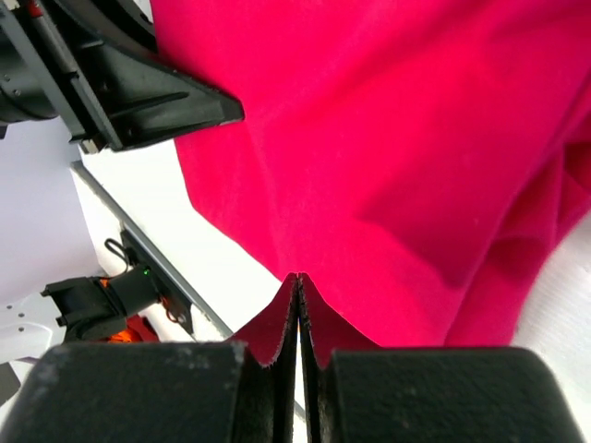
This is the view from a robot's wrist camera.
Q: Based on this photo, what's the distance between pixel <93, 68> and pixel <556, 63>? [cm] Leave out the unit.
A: 22.1
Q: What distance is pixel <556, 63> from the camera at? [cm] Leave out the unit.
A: 11.5
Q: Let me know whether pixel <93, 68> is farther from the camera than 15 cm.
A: Yes.
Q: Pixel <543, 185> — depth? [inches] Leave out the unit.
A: 5.2
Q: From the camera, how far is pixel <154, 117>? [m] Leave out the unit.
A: 0.227
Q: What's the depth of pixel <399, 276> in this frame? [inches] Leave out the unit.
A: 7.2
